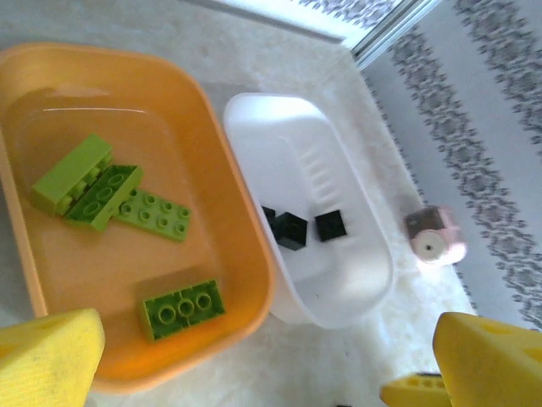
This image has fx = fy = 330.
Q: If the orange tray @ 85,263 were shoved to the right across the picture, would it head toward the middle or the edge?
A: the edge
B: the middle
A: B: the middle
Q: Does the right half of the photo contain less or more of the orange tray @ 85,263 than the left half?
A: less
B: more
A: A: less
